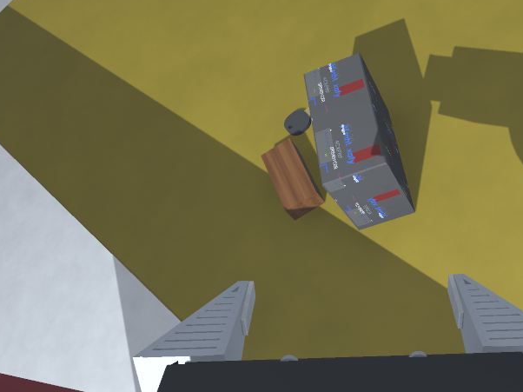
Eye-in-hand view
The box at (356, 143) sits 6 inches from the gripper's fingertips.
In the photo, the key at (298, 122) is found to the left of the gripper.
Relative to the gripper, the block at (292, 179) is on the left.
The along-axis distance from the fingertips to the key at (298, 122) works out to 10 inches.
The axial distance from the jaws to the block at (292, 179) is 8 inches.
